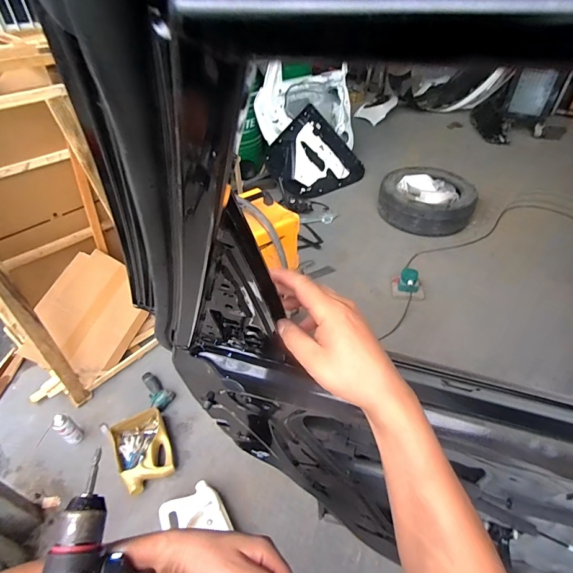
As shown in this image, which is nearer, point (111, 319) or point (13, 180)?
point (13, 180)

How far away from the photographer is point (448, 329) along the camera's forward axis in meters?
1.98

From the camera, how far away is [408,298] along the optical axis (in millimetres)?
2084

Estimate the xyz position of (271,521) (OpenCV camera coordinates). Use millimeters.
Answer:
(-56, 903, 1377)

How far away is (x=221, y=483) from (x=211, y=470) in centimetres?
6.2

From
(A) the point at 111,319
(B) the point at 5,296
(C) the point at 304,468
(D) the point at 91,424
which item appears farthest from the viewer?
(A) the point at 111,319

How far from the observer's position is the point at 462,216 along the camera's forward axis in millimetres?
2506

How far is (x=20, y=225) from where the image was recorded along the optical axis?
1581mm

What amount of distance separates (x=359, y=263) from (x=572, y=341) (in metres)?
1.24

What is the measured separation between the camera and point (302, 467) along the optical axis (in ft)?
2.02

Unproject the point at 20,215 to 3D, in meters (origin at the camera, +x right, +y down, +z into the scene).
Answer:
(-1.158, -0.309, 1.556)

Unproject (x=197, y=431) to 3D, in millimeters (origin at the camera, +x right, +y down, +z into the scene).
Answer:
(-393, 642, 1580)

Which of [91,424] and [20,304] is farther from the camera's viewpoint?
[91,424]

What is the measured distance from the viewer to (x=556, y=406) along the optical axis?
1.295 feet

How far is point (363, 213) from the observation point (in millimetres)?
2837

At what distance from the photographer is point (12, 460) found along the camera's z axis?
1.50 meters

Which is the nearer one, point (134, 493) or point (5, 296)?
point (5, 296)

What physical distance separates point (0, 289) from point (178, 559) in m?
1.27

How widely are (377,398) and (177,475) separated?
1.45m

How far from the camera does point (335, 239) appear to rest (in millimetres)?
2657

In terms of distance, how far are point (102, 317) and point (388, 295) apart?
160.3 centimetres

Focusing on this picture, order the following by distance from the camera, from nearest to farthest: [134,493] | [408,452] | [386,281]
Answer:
[408,452]
[134,493]
[386,281]

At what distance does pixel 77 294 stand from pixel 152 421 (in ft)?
2.39
